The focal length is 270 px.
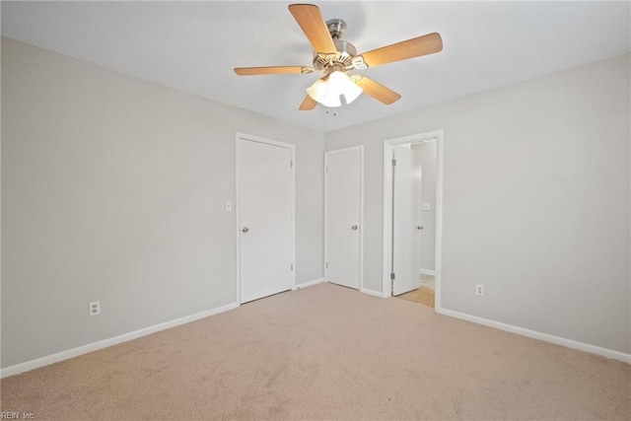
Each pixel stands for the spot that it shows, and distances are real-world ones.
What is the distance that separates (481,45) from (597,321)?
236 cm

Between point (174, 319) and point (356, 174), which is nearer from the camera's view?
point (174, 319)

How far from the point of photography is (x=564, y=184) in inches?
91.7

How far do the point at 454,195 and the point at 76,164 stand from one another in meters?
3.50

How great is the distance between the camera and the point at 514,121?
2566 millimetres

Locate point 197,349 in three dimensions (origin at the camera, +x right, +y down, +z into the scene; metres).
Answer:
(-1.00, 1.18, 2.31)

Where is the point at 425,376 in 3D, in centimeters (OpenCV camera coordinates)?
(78, 118, 195)

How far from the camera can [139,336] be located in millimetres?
2492

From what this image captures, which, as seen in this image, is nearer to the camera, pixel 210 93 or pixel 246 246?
pixel 210 93

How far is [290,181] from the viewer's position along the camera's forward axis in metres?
3.83

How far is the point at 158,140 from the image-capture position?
2621mm

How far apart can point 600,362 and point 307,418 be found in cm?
228

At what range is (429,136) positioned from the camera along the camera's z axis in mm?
3125

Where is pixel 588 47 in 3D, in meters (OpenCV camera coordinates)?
(1.99, -1.19, 2.00)

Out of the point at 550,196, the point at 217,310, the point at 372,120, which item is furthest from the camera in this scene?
the point at 372,120

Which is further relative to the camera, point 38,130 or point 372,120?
point 372,120

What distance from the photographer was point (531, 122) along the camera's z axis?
248cm

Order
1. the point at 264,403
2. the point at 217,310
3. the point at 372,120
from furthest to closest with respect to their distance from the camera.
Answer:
the point at 372,120 → the point at 217,310 → the point at 264,403

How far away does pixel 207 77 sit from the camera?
2.46m

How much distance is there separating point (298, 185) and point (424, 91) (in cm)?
198

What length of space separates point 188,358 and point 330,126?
10.6ft

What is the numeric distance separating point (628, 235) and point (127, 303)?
4.13 metres

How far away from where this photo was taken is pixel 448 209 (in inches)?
118
